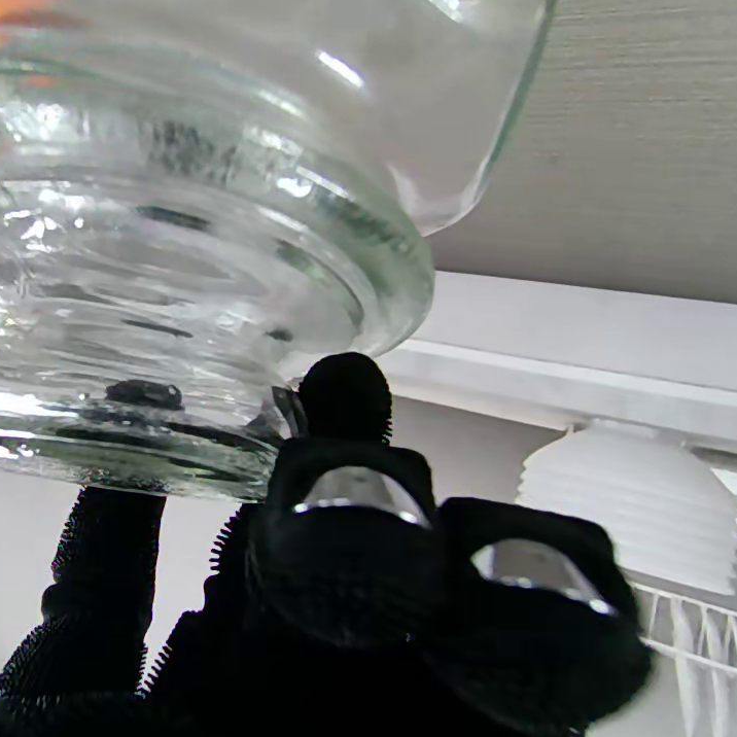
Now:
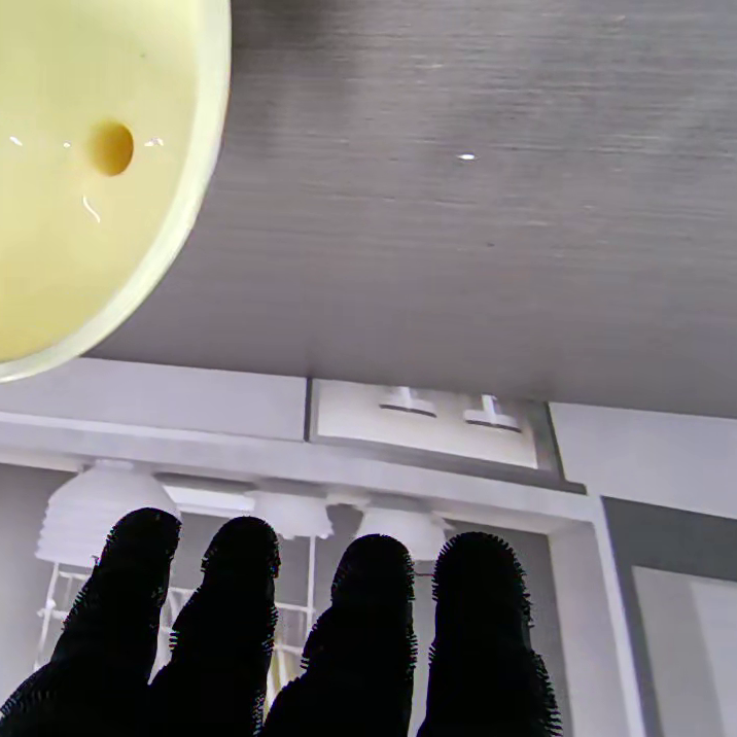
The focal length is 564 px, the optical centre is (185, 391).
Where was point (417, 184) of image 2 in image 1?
out of view
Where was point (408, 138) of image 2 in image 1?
out of view
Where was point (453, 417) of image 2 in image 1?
out of view
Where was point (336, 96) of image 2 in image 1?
out of view
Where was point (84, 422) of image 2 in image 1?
[572, 368]
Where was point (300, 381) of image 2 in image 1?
out of view
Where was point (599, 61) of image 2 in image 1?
out of view
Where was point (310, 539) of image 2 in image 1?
out of view
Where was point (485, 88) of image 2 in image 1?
out of view
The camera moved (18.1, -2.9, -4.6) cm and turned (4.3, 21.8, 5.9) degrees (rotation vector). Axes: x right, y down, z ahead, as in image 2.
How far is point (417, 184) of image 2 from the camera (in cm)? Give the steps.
Same point in image 1: out of view, so can't triangulate
Depth by eye ~ 20.9 cm
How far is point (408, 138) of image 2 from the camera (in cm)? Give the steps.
Same point in image 1: out of view, so can't triangulate
Depth by eye ~ 18.7 cm
